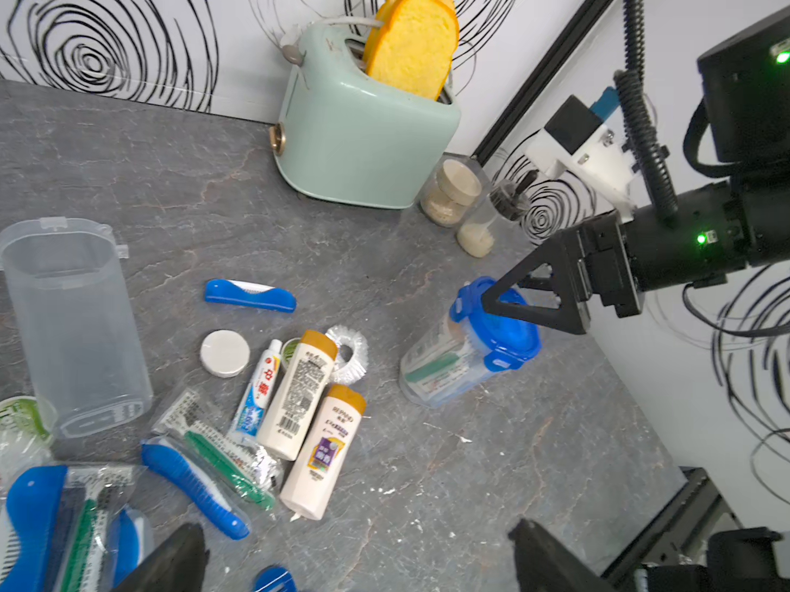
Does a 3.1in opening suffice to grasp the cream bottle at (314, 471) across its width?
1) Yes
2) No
1
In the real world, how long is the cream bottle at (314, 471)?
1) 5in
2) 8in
1
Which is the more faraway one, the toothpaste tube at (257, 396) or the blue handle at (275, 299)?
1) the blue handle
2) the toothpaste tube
1
